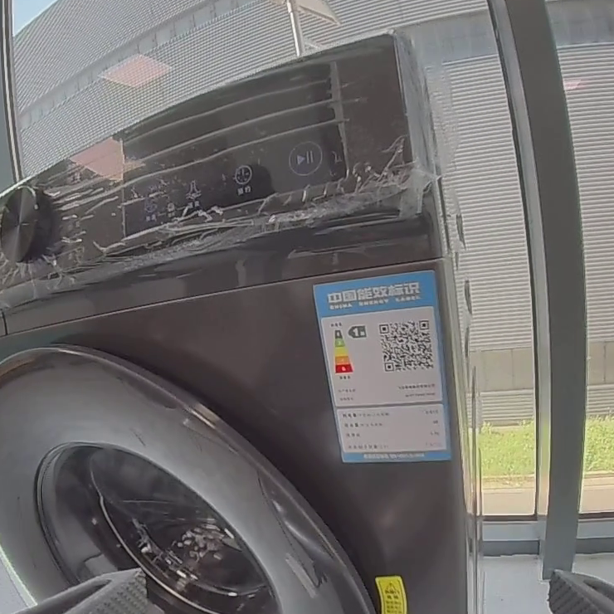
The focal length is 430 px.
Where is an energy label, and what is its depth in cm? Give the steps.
Position in the image: (382, 326)
Opposite edges: (327, 376), (441, 364)
Span in pixels = √((441 - 327)² + (376 - 364)²) = 115 px
Physical span ≈ 6.4 cm
Distance from the camera = focal length · physical span / span in pixels = 430 · 6.4 / 115 = 23.9 cm
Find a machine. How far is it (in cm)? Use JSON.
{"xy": [199, 339], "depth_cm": 26.5}
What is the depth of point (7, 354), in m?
0.340
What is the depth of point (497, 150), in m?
0.744
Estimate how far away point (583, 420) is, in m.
0.697
